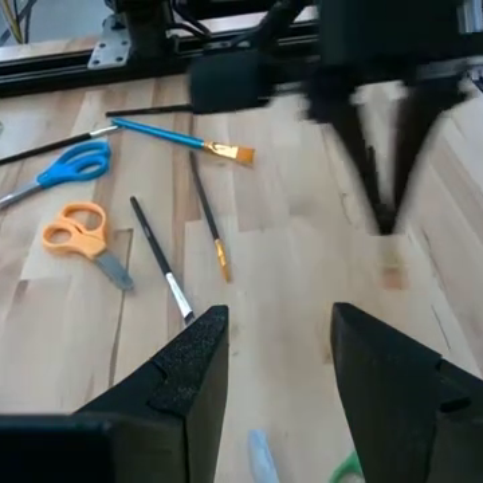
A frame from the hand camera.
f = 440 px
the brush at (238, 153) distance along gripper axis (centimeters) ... 32
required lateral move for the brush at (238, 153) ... left
